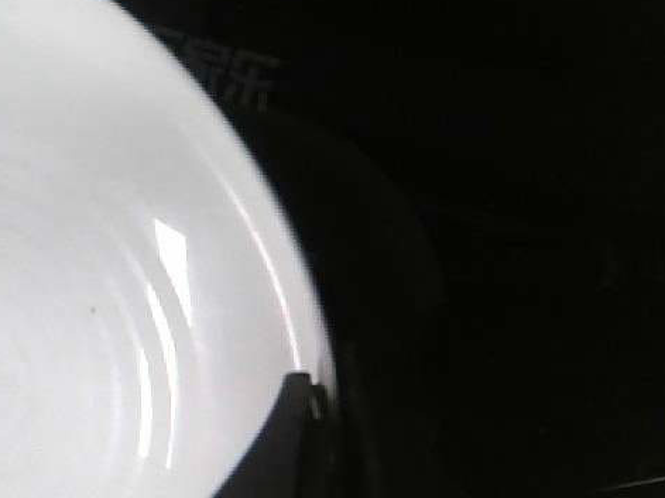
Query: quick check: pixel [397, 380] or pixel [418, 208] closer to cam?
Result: Pixel [397, 380]
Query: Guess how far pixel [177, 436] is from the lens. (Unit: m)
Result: 0.135m
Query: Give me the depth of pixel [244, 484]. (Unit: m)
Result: 0.074m
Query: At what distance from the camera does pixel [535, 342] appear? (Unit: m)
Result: 0.154m
